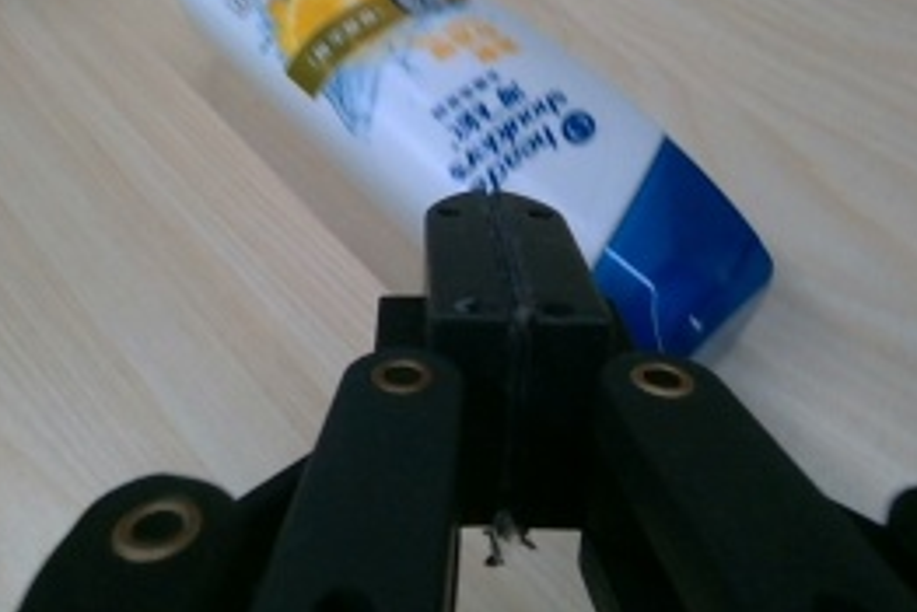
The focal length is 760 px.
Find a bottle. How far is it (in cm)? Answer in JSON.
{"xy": [442, 99], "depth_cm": 16.7}
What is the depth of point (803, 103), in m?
0.195
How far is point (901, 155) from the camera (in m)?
0.183
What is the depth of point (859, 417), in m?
0.152
